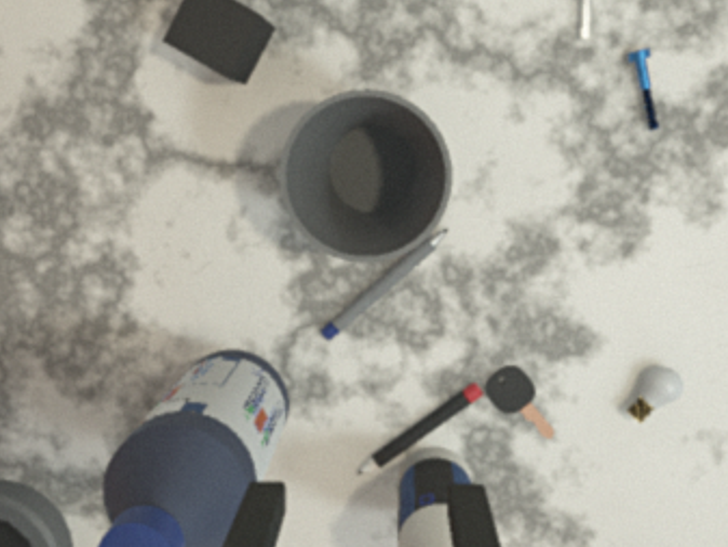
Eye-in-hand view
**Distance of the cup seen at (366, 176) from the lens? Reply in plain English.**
The cup seen at (366, 176) appears at a camera distance of 40.2 cm.

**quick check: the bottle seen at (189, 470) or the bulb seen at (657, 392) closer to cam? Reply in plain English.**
Comparing the bottle seen at (189, 470) and the bulb seen at (657, 392), the smaller distance from the camera belongs to the bottle.

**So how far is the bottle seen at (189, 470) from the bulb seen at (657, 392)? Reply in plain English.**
The vector from the bottle seen at (189, 470) to the bulb seen at (657, 392) has a length of 25.6 cm.

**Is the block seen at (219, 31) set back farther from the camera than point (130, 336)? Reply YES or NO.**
NO

